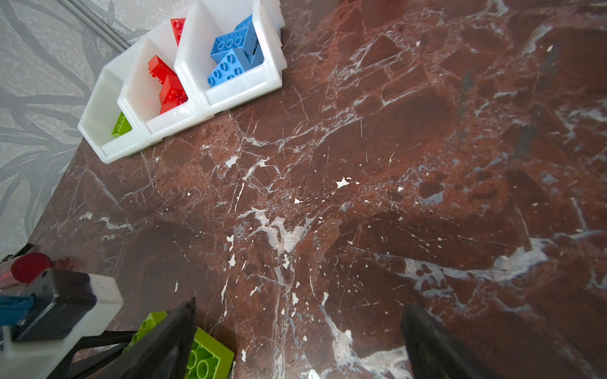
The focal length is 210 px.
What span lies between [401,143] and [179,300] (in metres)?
0.29

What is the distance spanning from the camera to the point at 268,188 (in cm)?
24.7

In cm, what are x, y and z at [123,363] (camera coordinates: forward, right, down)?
(6.2, -5.0, 4.7)

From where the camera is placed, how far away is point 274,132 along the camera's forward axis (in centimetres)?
27.4

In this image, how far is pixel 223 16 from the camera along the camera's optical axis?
33.7 centimetres

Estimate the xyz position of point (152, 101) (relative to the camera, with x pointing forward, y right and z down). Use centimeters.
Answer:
(35.4, -23.6, -13.9)

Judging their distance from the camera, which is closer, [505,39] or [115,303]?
[115,303]

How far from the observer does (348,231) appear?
0.19 meters

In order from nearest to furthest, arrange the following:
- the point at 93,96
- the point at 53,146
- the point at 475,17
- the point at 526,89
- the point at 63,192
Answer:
the point at 526,89 → the point at 475,17 → the point at 93,96 → the point at 63,192 → the point at 53,146

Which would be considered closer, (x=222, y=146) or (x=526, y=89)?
(x=526, y=89)

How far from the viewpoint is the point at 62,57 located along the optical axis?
0.58m

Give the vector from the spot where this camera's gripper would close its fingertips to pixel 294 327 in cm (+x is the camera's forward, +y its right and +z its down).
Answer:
(9.0, 0.0, 6.0)

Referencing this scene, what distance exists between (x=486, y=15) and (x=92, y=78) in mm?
907

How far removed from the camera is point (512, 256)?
0.468 ft

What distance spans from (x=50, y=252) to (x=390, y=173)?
2.046 feet

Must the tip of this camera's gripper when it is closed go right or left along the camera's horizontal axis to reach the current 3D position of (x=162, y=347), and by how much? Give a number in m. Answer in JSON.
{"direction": "left", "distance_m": 0.043}

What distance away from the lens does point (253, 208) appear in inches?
9.70

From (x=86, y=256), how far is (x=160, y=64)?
32.2cm

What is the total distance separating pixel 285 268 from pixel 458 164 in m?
0.17

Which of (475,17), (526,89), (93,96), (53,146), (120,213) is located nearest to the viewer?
(526,89)

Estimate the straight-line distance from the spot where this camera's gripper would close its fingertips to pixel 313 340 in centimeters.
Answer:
10.4

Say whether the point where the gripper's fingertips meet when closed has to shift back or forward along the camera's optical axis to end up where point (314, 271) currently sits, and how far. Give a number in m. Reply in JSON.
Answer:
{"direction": "forward", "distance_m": 0.099}

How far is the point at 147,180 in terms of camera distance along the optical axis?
0.36 metres

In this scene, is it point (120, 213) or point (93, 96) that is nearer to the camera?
point (120, 213)

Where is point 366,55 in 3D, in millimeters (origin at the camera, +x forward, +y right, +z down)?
(254, 85, -151)

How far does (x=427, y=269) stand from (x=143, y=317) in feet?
1.02

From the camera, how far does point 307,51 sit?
0.989 feet
